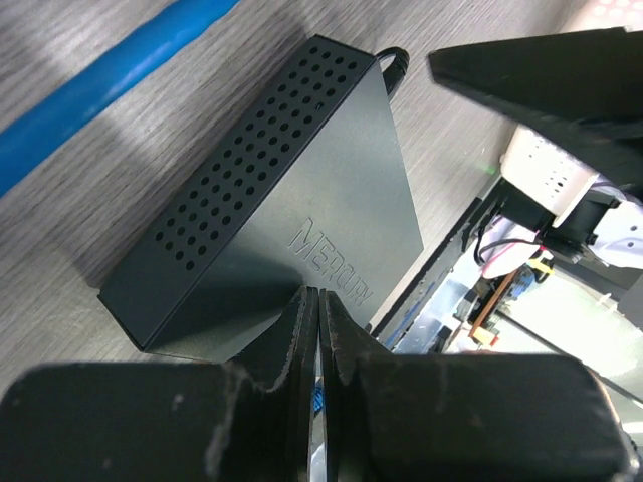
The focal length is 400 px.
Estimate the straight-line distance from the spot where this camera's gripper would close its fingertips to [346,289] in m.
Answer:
0.030

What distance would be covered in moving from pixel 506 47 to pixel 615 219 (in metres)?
0.406

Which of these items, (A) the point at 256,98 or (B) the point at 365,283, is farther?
(B) the point at 365,283

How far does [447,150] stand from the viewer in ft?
0.930

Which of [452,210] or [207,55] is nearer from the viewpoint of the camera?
[207,55]

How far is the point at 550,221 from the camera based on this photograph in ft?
1.641

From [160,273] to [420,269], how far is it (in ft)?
1.277

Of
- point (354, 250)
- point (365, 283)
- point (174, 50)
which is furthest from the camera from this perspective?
point (365, 283)

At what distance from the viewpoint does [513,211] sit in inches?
20.76

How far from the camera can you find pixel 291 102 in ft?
0.354

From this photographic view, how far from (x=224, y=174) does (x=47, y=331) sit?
63mm

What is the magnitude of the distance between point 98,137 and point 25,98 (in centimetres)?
1.6

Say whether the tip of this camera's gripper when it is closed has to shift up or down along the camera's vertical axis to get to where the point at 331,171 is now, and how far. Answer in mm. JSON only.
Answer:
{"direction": "up", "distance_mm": 39}

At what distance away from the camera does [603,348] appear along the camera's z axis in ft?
11.895

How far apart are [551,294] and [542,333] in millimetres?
390

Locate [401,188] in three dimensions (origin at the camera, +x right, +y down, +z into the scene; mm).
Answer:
(32, -22, 161)

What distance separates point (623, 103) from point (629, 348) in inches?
177.05

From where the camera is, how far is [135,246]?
0.109 m

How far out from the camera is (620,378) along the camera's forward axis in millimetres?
3555

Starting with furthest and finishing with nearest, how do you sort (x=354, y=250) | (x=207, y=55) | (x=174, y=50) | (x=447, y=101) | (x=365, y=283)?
(x=447, y=101)
(x=365, y=283)
(x=354, y=250)
(x=207, y=55)
(x=174, y=50)

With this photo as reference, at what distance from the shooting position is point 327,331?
9.6 cm

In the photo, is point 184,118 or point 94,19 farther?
point 184,118

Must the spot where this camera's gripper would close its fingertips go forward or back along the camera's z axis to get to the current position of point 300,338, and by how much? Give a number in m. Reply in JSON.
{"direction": "back", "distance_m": 0.056}

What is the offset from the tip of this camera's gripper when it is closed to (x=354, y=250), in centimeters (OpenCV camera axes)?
(1.6, -1.5, 1.1)

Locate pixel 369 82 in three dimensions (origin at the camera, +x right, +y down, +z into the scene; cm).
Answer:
(1.3, -4.4, 10.8)

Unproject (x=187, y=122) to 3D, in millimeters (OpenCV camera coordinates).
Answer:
(-35, -32, 103)

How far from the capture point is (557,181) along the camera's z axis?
0.390 m
